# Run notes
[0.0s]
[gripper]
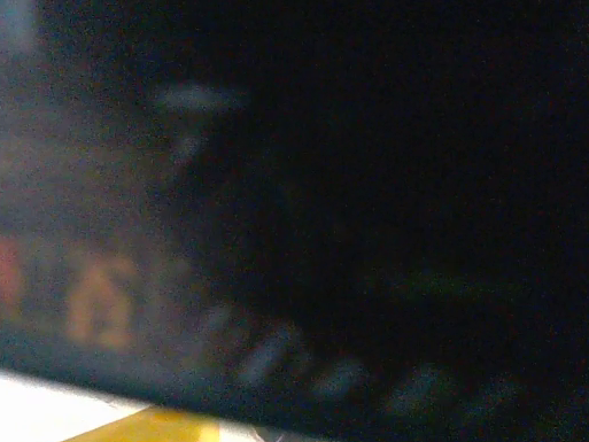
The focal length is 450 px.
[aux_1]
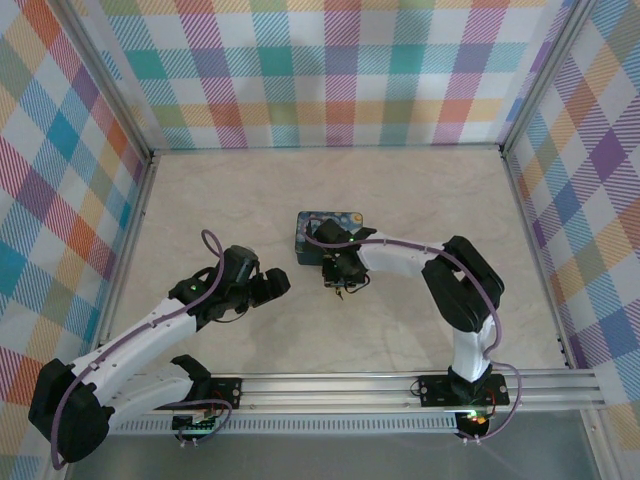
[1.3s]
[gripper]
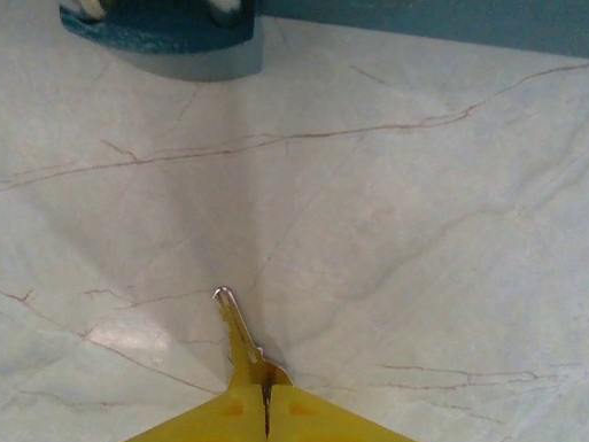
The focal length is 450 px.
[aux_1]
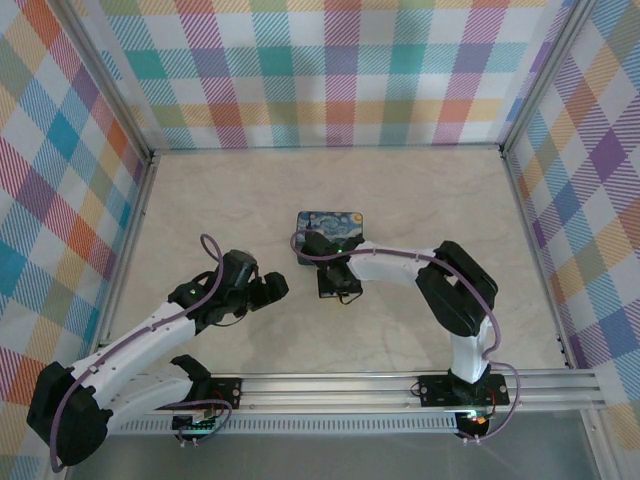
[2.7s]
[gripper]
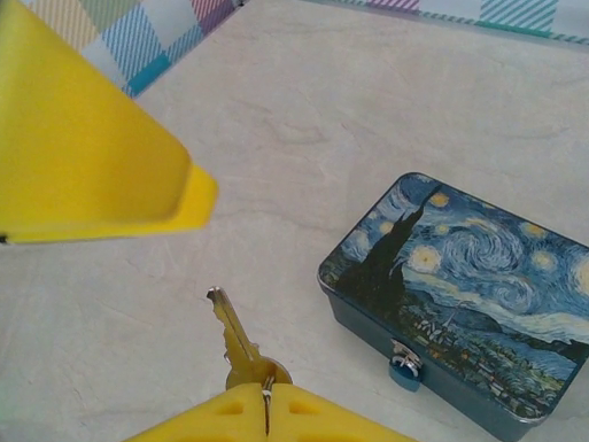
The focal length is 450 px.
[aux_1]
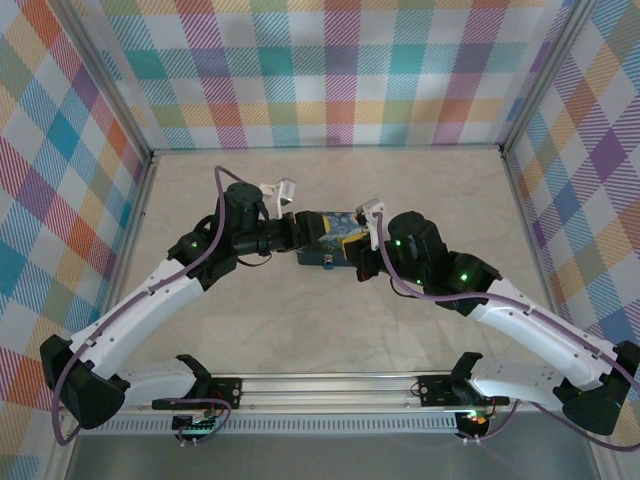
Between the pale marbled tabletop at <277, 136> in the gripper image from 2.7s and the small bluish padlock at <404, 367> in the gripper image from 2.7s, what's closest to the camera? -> the small bluish padlock
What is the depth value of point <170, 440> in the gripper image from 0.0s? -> 6.8 centimeters
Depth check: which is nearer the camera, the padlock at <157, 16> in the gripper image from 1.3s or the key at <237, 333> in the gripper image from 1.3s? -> the padlock
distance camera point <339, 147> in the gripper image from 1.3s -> 8.4 centimeters
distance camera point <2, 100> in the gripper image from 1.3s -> 8.1 centimeters
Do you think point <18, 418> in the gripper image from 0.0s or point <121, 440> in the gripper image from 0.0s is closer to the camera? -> point <121, 440> in the gripper image from 0.0s
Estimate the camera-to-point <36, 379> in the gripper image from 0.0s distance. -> 10.7 centimeters
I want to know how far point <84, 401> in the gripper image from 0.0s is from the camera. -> 10.7 centimeters
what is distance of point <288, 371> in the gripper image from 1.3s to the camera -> 9.4 centimeters
